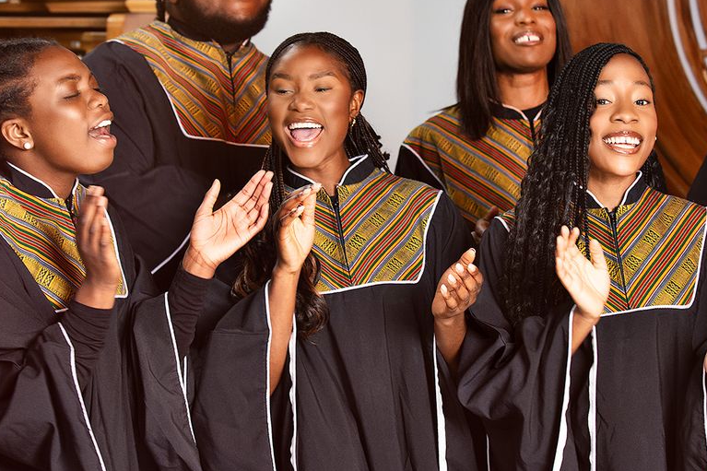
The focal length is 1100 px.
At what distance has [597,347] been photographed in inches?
99.5

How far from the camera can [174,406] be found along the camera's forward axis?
8.47 feet

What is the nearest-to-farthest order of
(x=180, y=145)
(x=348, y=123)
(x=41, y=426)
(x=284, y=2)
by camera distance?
(x=41, y=426) → (x=348, y=123) → (x=180, y=145) → (x=284, y=2)

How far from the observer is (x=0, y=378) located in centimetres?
243

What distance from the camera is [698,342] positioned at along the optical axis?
254cm

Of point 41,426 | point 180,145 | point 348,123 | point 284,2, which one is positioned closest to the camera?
point 41,426

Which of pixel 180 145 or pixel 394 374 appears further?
pixel 180 145

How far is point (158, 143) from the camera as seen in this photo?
131 inches

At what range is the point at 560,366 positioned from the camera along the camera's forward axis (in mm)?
2480

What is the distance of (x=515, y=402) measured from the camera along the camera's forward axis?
97.9 inches

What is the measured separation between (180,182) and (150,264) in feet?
0.84

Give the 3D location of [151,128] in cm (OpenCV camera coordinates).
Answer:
(-60, -32, 332)

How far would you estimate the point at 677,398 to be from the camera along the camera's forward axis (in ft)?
8.29

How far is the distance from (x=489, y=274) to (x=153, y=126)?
1217 millimetres

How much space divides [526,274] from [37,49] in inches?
50.6

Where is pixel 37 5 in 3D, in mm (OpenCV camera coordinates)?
(-1371, -998, 4843)

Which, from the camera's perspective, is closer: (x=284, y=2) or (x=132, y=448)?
(x=132, y=448)

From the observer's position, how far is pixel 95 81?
274 centimetres

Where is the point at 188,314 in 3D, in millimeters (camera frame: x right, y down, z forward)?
(-380, 182, 2580)

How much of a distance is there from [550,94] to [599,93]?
147 millimetres

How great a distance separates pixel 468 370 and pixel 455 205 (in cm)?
74

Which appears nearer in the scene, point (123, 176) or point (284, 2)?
point (123, 176)

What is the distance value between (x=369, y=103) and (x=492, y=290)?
94.2 inches
